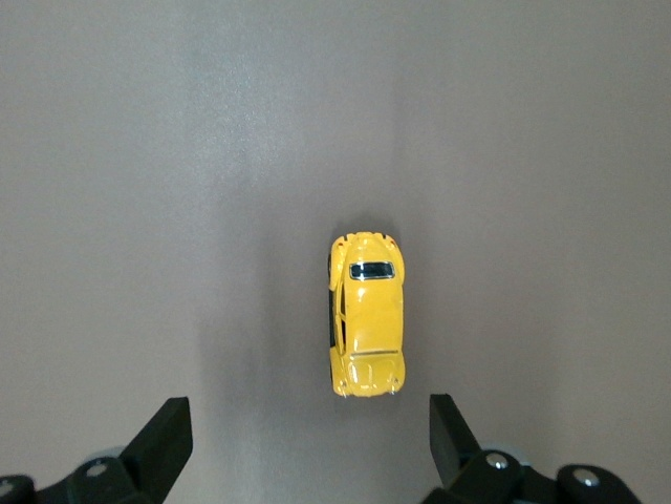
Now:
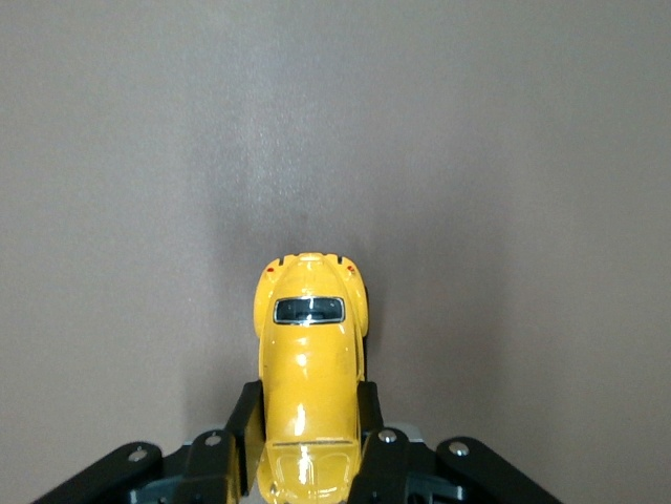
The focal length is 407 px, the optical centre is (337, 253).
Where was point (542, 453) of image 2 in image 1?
[521, 144]
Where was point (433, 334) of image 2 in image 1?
[446, 55]
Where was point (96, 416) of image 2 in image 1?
[208, 115]
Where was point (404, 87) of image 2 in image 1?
out of view
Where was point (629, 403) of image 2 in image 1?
[578, 109]
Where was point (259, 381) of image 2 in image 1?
on the gripper
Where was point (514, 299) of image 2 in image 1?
[501, 31]
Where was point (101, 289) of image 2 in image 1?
[208, 16]
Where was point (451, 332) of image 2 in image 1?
[458, 54]
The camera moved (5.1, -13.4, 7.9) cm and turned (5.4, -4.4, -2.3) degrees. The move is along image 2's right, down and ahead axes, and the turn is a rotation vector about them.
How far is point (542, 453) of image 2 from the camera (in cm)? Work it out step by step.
Same point in image 1: (521, 144)
Lens distortion: small
With the camera's turn undone = (521, 144) rotated by (-5.4, 4.4, 2.3) degrees = (559, 189)
Parallax in y = 189 - 453 = -264 px
Pixels from centre = 189 - 253 = -64 px
Depth = (focal length * move down - pixels from centre * move ahead) / parallax = (407 * (-13.4) - (-64) * 7.9) / (-264) = (-5453.8 - (-505.6)) / (-264) = -4948.2 / (-264) = 18.7 cm
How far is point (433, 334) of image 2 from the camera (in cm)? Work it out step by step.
Same point in image 1: (446, 55)
Lens distortion: small
With the camera's turn undone = (446, 55) rotated by (-5.4, 4.4, 2.3) degrees = (482, 101)
Parallax in y = 101 - 334 = -233 px
Pixels from centre = 101 - 253 = -152 px
Depth = (focal length * move down - pixels from centre * move ahead) / parallax = (407 * (-13.4) - (-152) * 7.9) / (-233) = (-5453.8 - (-1200.8)) / (-233) = -4253 / (-233) = 18.3 cm
